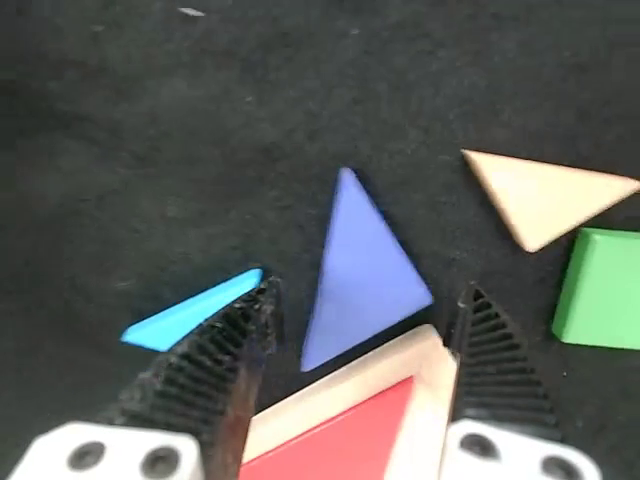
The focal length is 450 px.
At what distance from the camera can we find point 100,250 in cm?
14.1

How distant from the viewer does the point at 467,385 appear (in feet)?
0.30

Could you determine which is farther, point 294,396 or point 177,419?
point 294,396

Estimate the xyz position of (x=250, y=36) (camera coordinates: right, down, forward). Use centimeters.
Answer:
(-1.7, -5.3, 12.3)

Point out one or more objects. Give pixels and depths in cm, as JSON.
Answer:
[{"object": "tray", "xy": [426, 355], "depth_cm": 15.0}]

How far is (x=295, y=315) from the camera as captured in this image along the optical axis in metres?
0.15

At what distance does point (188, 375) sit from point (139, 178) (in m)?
0.07

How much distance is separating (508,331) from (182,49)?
10.9 centimetres

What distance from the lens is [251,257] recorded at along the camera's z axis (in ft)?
0.47

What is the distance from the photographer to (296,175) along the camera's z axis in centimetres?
13.5

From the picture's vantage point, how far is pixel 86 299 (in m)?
0.15

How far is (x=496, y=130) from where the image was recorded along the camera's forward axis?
0.13 metres

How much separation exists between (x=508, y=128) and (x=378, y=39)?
0.05 meters

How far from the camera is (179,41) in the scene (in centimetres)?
12.3

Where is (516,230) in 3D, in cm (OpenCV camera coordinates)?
(6.0, -0.1, 13.5)

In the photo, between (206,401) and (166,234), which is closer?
(206,401)

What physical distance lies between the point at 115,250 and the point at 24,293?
3.4 cm

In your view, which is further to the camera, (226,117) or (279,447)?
(279,447)
